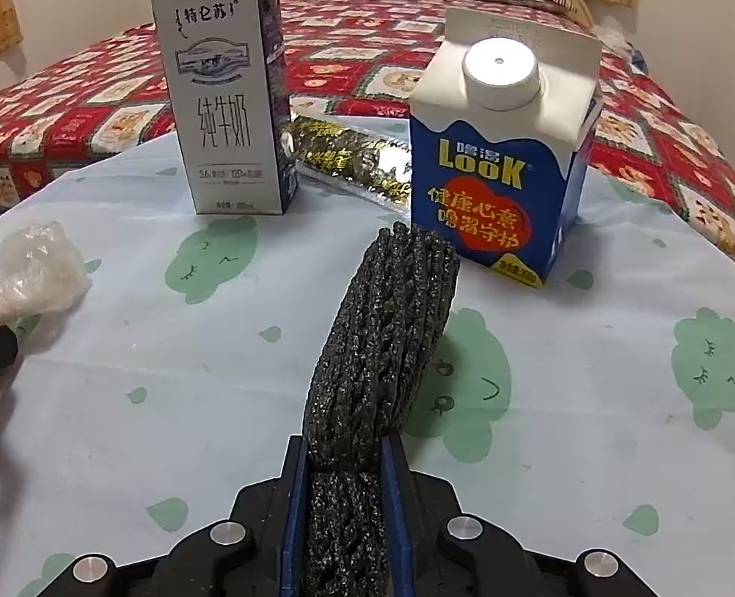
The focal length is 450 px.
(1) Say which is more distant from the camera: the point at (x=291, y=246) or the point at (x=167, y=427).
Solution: point at (x=291, y=246)
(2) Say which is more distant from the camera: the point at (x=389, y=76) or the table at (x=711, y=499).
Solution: point at (x=389, y=76)
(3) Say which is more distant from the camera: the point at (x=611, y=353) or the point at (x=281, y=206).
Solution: point at (x=281, y=206)
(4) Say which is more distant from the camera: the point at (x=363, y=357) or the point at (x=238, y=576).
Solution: point at (x=363, y=357)
